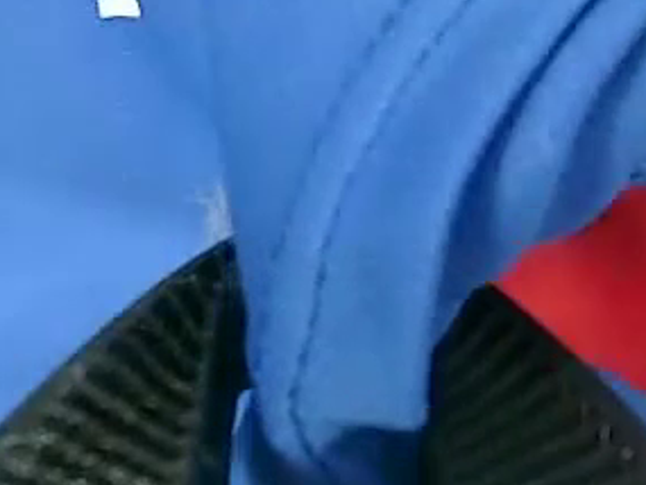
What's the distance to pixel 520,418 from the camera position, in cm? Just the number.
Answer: 10
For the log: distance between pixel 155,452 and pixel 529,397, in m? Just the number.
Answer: 0.04
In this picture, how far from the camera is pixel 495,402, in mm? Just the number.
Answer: 104
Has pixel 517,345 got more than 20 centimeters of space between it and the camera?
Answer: no
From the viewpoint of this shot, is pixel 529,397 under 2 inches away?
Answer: no
